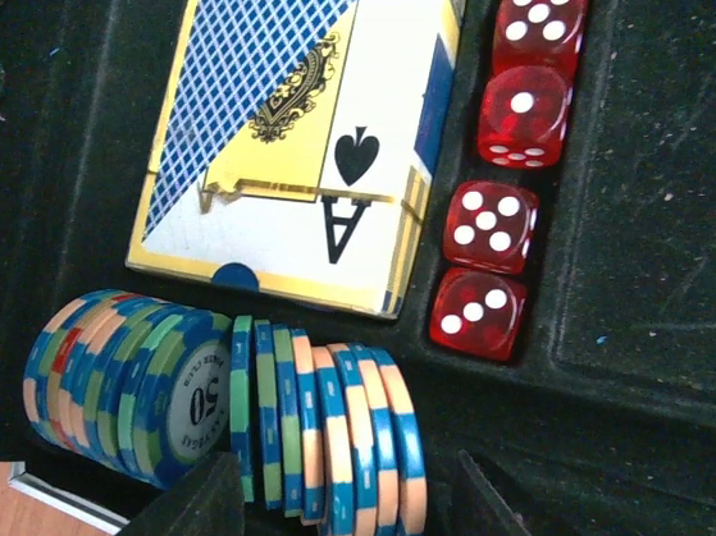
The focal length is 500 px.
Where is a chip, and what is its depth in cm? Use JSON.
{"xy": [334, 528], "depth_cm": 8.1}
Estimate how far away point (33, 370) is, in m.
0.108
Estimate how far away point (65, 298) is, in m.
0.115
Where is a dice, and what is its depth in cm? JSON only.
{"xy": [525, 101], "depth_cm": 9.6}
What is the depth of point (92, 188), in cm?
11.5
